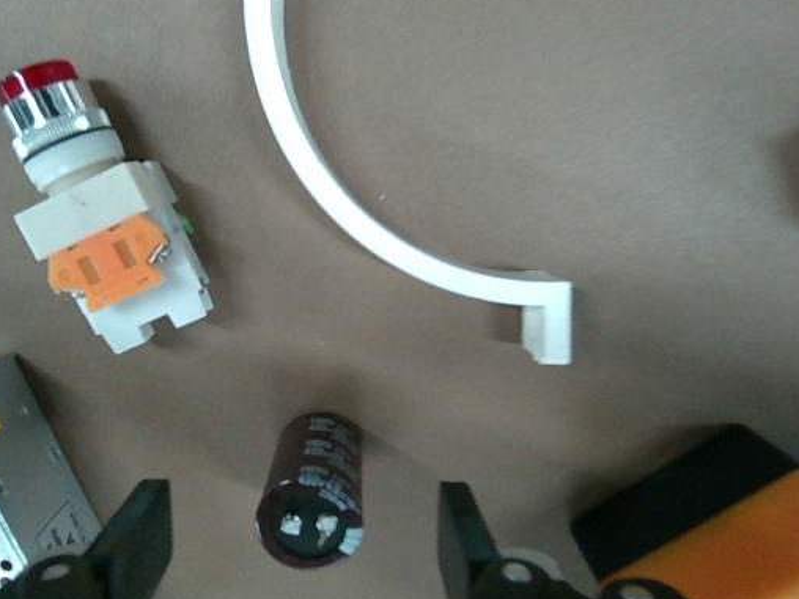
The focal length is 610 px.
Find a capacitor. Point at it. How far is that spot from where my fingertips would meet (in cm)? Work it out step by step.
Where the fingertips would meet: at (303, 528), depth ≈ 16.4 cm
Capacitor: at (310, 519), depth ≈ 16.3 cm
Forward = object depth - fingertip depth = 16.3 - 16.4 = -0.1 cm
Right of the fingertips ≈ 0.2 cm
Down from the fingertips ≈ -0.3 cm
Distance = sqrt(forward^2 + right^2 + down^2) = sqrt((-0.1)^2 + 0.2^2 + (-0.3)^2) = 0.4 cm
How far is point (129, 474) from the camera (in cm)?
21.3
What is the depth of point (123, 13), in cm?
17.9
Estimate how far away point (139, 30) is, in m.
0.18
